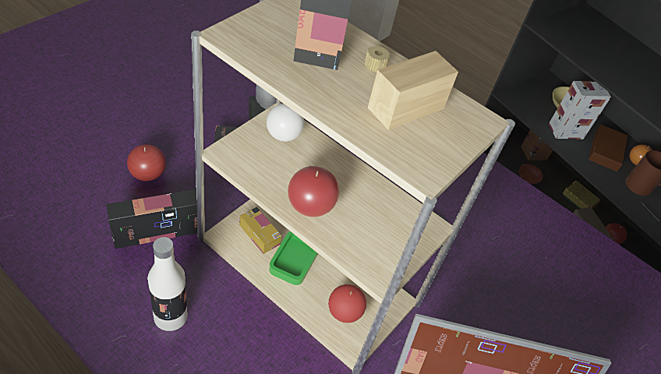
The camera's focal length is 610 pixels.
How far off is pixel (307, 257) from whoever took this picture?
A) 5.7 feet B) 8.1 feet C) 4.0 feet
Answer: C) 4.0 feet
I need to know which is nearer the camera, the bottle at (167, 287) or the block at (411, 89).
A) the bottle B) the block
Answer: B) the block
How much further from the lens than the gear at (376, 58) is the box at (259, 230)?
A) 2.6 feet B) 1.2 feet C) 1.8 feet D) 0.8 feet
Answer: B) 1.2 feet
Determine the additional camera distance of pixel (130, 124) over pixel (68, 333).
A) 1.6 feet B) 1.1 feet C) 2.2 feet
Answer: B) 1.1 feet
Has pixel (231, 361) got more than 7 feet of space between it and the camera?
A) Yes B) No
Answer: B) No
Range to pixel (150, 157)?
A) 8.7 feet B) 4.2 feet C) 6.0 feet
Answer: B) 4.2 feet
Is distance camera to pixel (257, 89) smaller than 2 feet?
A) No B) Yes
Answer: A) No
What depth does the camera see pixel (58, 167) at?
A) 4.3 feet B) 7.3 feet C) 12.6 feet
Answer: A) 4.3 feet
